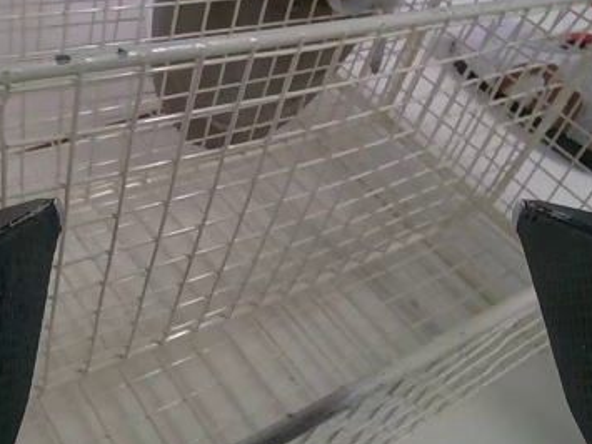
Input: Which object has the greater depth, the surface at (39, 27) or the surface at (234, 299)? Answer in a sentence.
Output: For the surface at (39, 27) versus the surface at (234, 299), the deeper object is the surface at (39, 27).
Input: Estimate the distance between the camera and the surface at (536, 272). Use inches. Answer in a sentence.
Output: The distance from the camera to the surface at (536, 272) comes out to 4.0 inches.
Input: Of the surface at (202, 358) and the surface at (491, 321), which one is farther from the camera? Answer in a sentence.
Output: Out of the surface at (491, 321) and the surface at (202, 358), the one further from the camera is the surface at (202, 358).
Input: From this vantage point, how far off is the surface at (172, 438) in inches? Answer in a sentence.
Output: The z-distance from the camera to the surface at (172, 438) is 8.4 inches.
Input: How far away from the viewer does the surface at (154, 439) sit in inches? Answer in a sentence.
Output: The camera sees the surface at (154, 439) at a depth of 8.3 inches.
